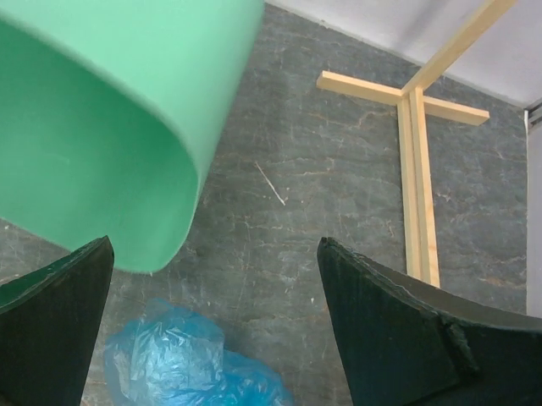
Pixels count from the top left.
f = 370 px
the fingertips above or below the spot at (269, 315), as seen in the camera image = above
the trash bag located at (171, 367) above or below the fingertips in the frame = below
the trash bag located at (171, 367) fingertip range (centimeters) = 15.4
